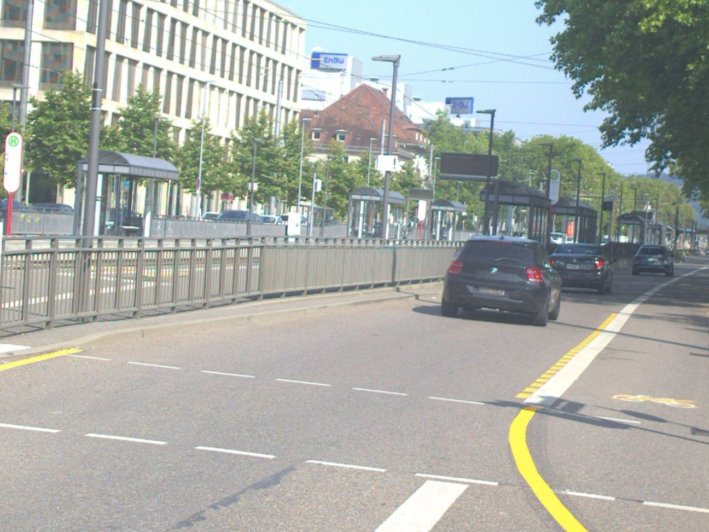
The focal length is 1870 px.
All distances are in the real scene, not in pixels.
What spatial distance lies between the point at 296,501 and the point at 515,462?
247cm

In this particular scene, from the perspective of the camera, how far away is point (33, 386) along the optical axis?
12.8 metres

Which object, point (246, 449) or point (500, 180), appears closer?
point (246, 449)

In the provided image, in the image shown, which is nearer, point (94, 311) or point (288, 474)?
point (288, 474)

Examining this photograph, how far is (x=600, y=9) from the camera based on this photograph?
44.1 meters

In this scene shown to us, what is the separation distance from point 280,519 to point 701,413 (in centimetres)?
791

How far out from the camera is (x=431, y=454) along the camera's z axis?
439 inches

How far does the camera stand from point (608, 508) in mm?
9700

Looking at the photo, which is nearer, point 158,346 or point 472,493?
point 472,493

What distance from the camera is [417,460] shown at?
10.8 m

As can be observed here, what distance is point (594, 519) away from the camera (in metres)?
9.30

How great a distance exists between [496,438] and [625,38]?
1288 inches

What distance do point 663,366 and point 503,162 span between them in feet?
111

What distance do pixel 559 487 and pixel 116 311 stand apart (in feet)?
32.3

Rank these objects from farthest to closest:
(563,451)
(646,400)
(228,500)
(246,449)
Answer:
(646,400) → (563,451) → (246,449) → (228,500)

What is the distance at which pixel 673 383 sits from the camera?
18616 mm

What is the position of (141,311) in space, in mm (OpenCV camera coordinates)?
(-2232, 474, 19649)

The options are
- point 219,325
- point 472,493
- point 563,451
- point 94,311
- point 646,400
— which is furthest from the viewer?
point 219,325

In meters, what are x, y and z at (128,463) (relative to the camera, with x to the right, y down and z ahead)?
(-1.17, 1.01, 9.69)

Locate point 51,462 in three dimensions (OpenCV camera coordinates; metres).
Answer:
(-1.54, 0.99, 9.51)

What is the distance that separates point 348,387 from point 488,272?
15992 mm

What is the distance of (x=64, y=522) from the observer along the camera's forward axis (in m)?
7.96

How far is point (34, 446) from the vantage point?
10.0 metres
